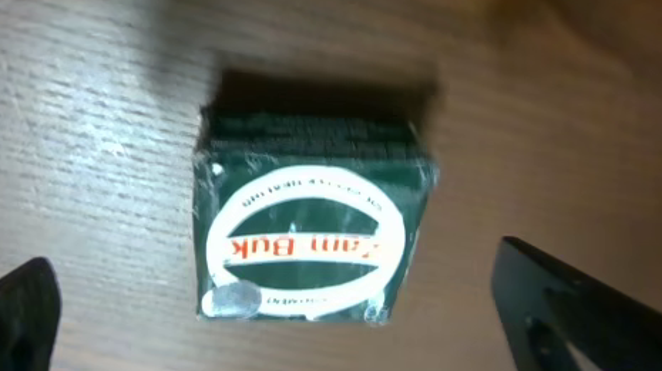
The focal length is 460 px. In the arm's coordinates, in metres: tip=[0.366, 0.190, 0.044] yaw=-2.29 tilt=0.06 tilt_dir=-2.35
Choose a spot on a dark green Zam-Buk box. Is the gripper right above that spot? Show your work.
Dark green Zam-Buk box: pixel (316, 172)
Going straight down, the gripper lands at: (257, 214)
Error right in the picture ≈ 0.015 m
Error up in the picture ≈ 0.012 m
Picture right, in the arm's axes = (cos(yaw), sin(yaw)) = (cos(-2.29), sin(-2.29)) = (-0.659, -0.752)
Picture up, in the arm's axes = (-sin(yaw), cos(yaw)) = (0.752, -0.659)
Move = error right × picture right + error up × picture up = 0.015 × (-0.659, -0.752) + 0.012 × (0.752, -0.659) = (-0.001, -0.019) m
Target = tip + move = (0.366, 0.190) + (-0.001, -0.019) = (0.365, 0.171) m
Distance to move = √((-0.001)² + (-0.019)²) = 0.019 m
Lined up (within 0.02 m)? 0.019 < 0.02, so yes
